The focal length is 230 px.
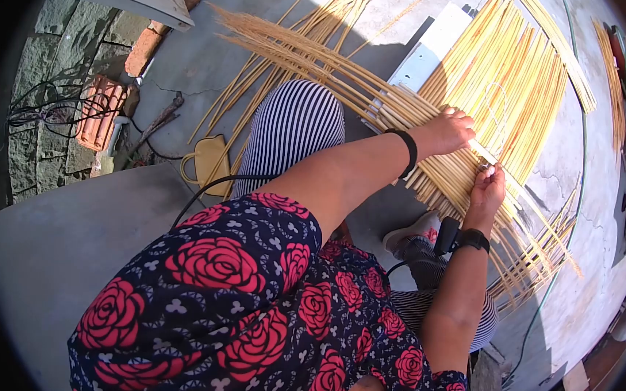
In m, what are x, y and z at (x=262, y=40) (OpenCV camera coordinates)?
(-0.105, -0.316, 0.370)

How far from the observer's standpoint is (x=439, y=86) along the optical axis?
0.373 meters

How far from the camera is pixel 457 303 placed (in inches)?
10.18

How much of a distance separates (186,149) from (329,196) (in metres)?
0.778

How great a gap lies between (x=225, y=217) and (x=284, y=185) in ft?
0.234

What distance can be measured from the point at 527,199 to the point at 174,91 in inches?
47.99

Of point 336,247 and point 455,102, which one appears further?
point 455,102

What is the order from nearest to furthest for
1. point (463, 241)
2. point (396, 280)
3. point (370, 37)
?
1. point (463, 241)
2. point (370, 37)
3. point (396, 280)

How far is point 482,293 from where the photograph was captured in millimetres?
261

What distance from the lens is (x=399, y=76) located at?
1.280 ft

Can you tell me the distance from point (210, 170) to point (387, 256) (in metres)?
0.696

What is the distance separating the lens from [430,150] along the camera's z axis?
337 mm

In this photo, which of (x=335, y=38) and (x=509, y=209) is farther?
(x=335, y=38)

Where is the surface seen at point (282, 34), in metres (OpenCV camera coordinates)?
(-0.067, -0.335, 0.380)

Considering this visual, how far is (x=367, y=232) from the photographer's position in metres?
0.747

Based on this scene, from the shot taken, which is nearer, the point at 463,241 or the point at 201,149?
the point at 463,241

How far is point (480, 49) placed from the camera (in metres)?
0.325

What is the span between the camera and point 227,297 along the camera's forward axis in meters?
0.092

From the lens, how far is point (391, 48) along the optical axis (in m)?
0.574

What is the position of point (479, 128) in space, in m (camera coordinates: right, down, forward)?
(0.365, -0.148, 0.380)

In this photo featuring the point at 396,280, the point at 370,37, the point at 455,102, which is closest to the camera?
the point at 455,102

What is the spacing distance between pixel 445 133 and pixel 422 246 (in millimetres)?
361

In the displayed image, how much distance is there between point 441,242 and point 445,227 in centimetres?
3.1
